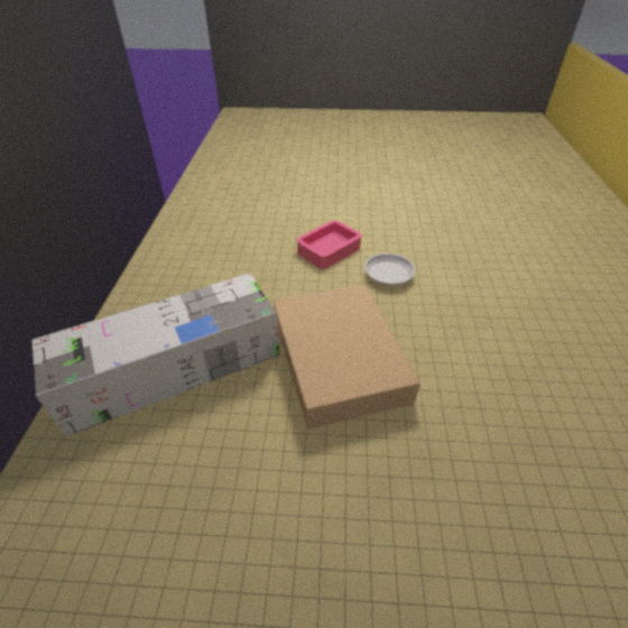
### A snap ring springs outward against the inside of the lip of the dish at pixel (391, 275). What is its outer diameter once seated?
about 6.4 cm

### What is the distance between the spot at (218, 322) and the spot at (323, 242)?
about 26.7 cm

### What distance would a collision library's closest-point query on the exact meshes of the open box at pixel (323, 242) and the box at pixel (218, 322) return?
about 12.6 cm

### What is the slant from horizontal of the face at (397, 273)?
about 0 deg

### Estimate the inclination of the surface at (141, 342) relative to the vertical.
about 90 deg

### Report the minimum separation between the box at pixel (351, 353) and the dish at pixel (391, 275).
about 3.9 cm

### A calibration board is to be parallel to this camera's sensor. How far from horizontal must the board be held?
about 47 deg

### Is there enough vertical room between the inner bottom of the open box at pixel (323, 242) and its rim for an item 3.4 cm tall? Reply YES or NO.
NO

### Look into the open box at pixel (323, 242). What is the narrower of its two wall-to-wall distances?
about 4.9 cm

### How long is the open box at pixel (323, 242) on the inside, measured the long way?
about 7.1 cm

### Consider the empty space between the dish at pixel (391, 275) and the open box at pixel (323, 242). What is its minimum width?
about 3.6 cm

